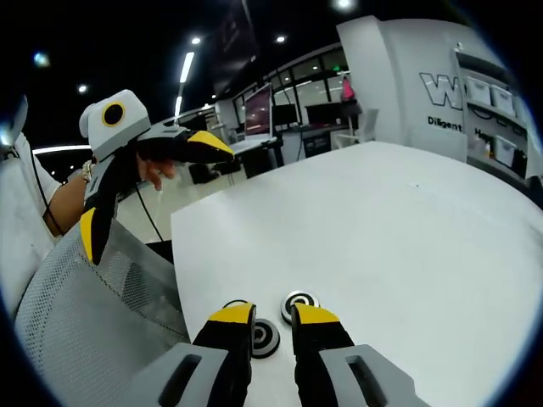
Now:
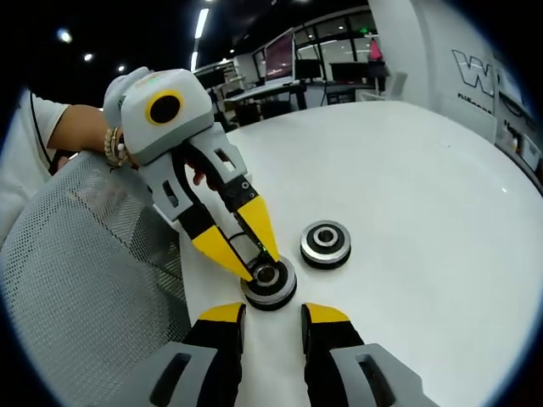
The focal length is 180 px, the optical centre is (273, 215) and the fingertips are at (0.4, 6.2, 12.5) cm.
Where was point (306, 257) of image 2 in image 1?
[286, 319]
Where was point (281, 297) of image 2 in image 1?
[268, 349]
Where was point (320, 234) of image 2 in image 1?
[295, 301]
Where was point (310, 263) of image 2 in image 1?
[289, 323]
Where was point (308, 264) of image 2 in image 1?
[288, 324]
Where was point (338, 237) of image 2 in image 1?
[310, 303]
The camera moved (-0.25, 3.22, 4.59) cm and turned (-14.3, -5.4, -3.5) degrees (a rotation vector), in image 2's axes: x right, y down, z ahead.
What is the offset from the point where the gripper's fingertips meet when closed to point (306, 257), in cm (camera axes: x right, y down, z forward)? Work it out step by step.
Same point in image 1: (286, 319)
Lens distortion: too large to triangulate
Depth ≈ 13.9 cm
Right of the camera ≈ 2.6 cm
Down from the camera ≈ 3.4 cm
Offset = (right, down, depth) − fingertips = (2.6, 3.4, 13.9) − (0.4, 6.2, 12.5) = (2.2, -2.8, 1.4) cm
If I closed now, would that point be between the fingertips? no
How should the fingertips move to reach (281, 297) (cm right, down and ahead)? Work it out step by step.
Same point in image 1: (268, 349)
Lens distortion: too large to triangulate
Depth ≈ 11.6 cm
Right of the camera ≈ 0.5 cm
Down from the camera ≈ 5.7 cm
Offset = (right, down, depth) − fingertips = (0.5, 5.7, 11.6) − (0.4, 6.2, 12.5) = (0.1, -0.5, -0.9) cm
If I closed now, would that point be between the fingertips? yes
